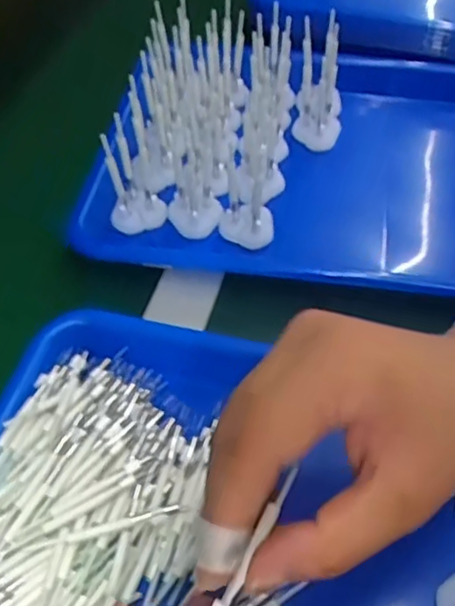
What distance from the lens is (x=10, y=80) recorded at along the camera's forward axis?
81.6cm

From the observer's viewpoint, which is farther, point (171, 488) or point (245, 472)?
point (171, 488)

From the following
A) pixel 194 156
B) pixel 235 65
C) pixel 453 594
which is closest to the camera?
pixel 453 594

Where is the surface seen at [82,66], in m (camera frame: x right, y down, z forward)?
(-0.210, -0.344, 0.936)

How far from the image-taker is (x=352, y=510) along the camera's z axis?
0.662ft

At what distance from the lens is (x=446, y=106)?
0.527m

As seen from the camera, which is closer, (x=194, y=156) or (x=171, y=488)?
(x=171, y=488)

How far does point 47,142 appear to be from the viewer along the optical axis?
34.69 inches

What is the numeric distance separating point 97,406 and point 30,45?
0.673m

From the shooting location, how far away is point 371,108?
0.526 metres

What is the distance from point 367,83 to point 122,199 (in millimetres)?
249

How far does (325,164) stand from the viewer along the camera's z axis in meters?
0.495

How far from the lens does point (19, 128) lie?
825 mm

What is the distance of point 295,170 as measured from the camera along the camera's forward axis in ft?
1.589

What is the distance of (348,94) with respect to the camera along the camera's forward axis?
1.734 feet

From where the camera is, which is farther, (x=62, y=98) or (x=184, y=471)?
(x=62, y=98)

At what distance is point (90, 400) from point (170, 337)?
56 millimetres

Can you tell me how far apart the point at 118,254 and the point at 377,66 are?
0.968ft

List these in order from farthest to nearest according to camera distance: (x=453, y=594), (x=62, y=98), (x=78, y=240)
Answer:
(x=62, y=98) > (x=78, y=240) > (x=453, y=594)

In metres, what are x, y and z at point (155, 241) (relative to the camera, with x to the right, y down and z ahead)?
(-0.051, -0.044, 0.452)

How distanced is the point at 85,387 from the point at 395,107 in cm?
36.1

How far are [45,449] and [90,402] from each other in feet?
0.107

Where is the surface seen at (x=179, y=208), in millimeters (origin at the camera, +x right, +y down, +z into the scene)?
(-32, -65, 432)
